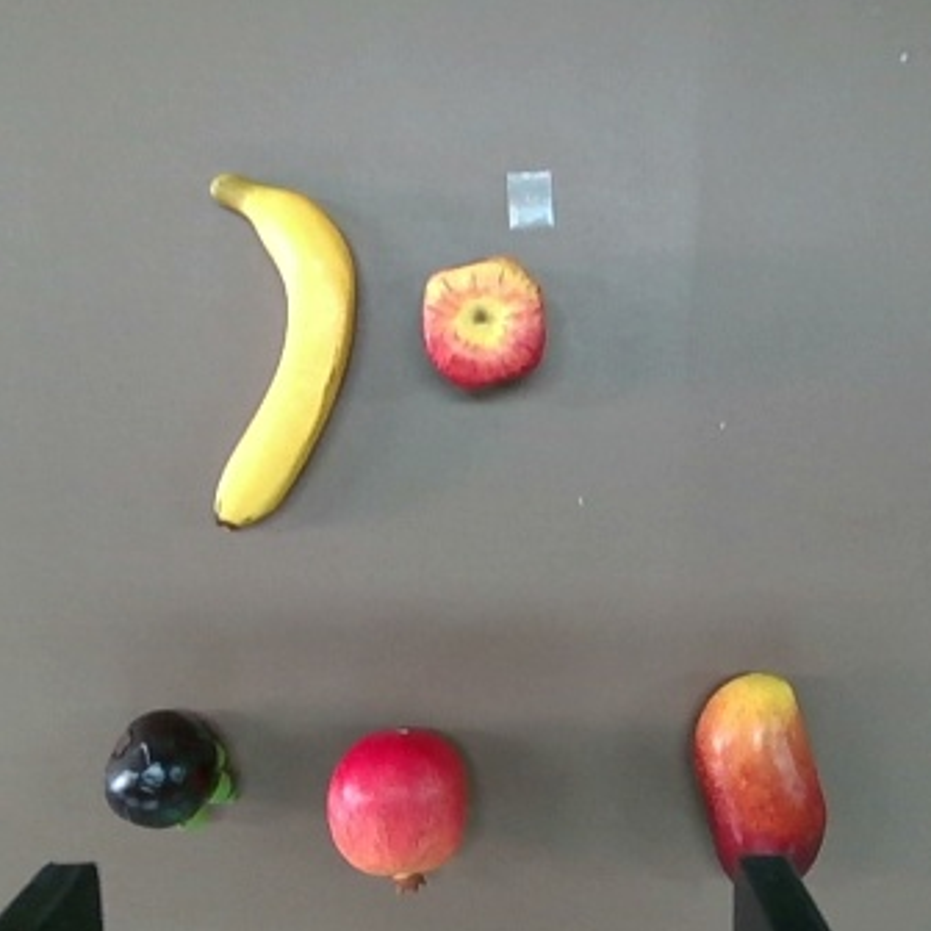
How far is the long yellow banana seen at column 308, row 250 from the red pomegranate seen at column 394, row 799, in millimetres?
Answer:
288 millimetres.
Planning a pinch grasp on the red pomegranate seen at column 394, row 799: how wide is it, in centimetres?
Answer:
7.3 centimetres.
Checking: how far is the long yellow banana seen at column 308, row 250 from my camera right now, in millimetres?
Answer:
563 millimetres.
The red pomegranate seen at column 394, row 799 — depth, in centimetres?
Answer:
55.0 centimetres.
